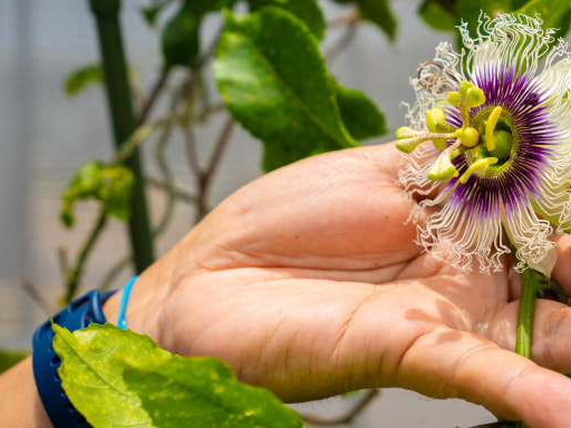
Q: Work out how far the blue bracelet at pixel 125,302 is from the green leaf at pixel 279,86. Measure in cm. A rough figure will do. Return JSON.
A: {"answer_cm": 9}
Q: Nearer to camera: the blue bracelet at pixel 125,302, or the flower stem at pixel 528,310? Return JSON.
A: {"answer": "flower stem"}
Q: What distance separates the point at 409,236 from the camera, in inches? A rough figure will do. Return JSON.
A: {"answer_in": 10}
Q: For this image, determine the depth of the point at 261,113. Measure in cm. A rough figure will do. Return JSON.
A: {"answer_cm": 27}
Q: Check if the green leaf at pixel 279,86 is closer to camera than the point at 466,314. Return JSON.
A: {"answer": false}
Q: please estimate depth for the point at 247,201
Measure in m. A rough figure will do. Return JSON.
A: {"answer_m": 0.26}
